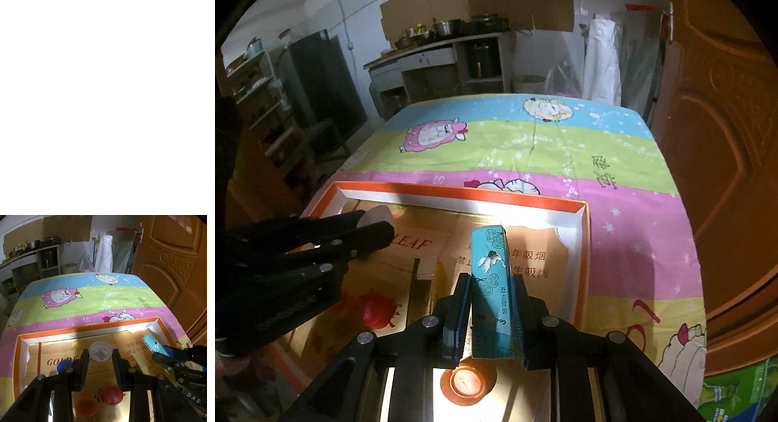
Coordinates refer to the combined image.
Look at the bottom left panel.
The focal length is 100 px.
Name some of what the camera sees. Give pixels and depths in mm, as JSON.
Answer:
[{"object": "white cap", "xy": [101, 352], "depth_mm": 111}, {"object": "orange-rimmed tray", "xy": [89, 326], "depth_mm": 164}]

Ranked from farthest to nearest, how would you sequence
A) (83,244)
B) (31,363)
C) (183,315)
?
(83,244), (183,315), (31,363)

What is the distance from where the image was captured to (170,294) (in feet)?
1.72

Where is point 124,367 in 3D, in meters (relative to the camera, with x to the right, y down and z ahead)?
(0.020, 0.045, 0.081)

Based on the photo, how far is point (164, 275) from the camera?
21.38 inches

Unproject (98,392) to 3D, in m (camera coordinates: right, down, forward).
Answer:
(-0.007, 0.107, 0.113)

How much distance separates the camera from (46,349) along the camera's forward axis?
0.15m

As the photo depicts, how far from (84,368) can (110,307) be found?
190 mm

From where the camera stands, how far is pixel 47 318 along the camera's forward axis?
20.6cm

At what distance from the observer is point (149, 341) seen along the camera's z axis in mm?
144

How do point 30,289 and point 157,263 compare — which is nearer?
point 30,289

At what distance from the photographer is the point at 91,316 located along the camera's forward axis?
0.730ft

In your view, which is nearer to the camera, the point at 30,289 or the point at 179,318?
the point at 30,289

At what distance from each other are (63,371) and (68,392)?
0.03m

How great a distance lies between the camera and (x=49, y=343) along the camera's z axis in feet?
0.53

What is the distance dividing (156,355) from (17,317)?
0.33 meters

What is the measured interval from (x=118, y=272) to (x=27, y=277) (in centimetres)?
152.6

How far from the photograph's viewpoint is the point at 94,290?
301 mm
